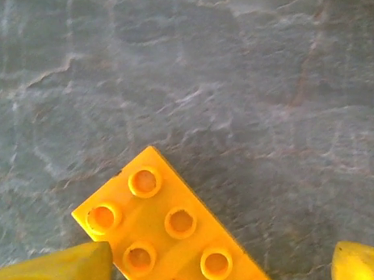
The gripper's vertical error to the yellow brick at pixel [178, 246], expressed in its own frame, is 0.3 centimetres up.
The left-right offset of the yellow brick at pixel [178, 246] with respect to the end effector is 1.3 centimetres to the left.
